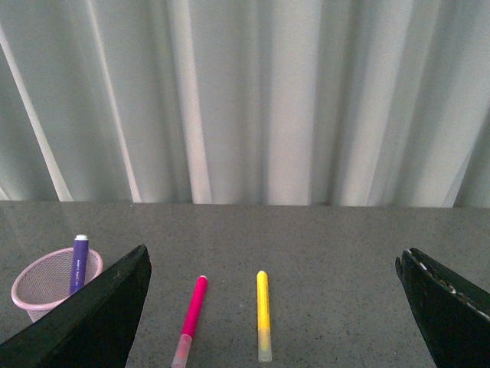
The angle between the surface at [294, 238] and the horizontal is 0 degrees.
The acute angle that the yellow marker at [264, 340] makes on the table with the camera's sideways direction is 89 degrees.
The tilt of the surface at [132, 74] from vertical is 4 degrees.
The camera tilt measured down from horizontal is 29 degrees.
